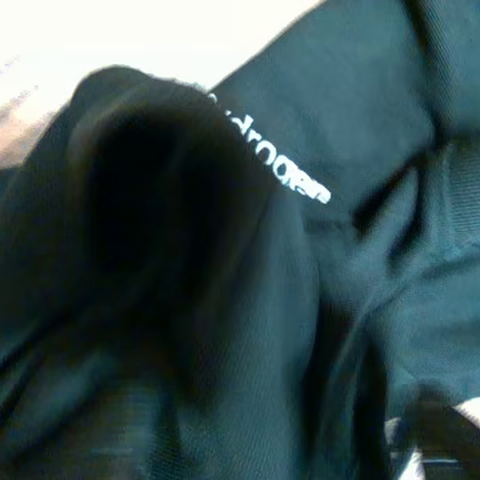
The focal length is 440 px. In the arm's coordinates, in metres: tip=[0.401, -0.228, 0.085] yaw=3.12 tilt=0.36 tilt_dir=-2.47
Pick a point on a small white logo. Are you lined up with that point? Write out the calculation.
Small white logo: pixel (295, 179)
Going straight down, the gripper lands at: (253, 354)
Offset right in the image ≈ 0.025 m
Offset up in the image ≈ 0.041 m
Image right, in the arm's axes = (cos(yaw), sin(yaw)) = (cos(3.12), sin(3.12)) = (-1.000, 0.022)
Image up, in the arm's axes = (-sin(yaw), cos(yaw)) = (-0.022, -1.000)
Move = offset right * image right + offset up * image up = 0.025 * (-1.000, 0.022) + 0.041 * (-0.022, -1.000) = (-0.026, -0.040) m
Goal = tip + move = (0.401, -0.228) + (-0.026, -0.040) = (0.375, -0.268) m
Distance to move = sqrt((-0.026)^2 + (-0.040)^2) = 0.048 m
Lined up (within 0.02 m)? 0.048 >= 0.02, so no
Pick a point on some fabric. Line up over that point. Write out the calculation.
Fabric: pixel (140, 314)
Going straight down, the gripper lands at: (253, 354)
Offset right in the image ≈ -0.029 m
Offset up in the image ≈ 0.003 m
Image right, in the arm's axes = (cos(yaw), sin(yaw)) = (cos(3.12), sin(3.12)) = (-1.000, 0.022)
Image up, in the arm's axes = (-sin(yaw), cos(yaw)) = (-0.022, -1.000)
Move = offset right * image right + offset up * image up = -0.029 * (-1.000, 0.022) + 0.003 * (-0.022, -1.000) = (0.029, -0.004) m
Goal = tip + move = (0.401, -0.228) + (0.029, -0.004) = (0.430, -0.232) m
Distance to move = sqrt(0.029^2 + (-0.004)^2) = 0.029 m
Already lined up (within 0.02 m)? 0.029 >= 0.02, so no
